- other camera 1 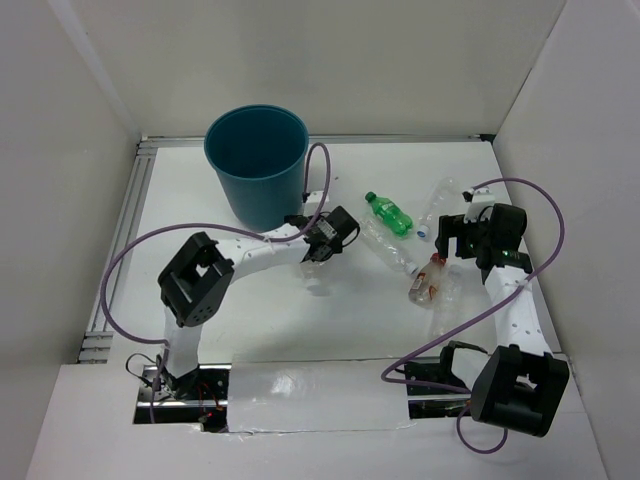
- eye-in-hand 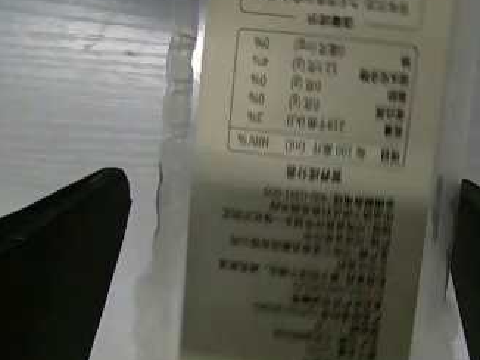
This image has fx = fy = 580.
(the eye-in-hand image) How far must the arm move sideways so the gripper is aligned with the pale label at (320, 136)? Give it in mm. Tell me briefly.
That's 9 mm to the right.
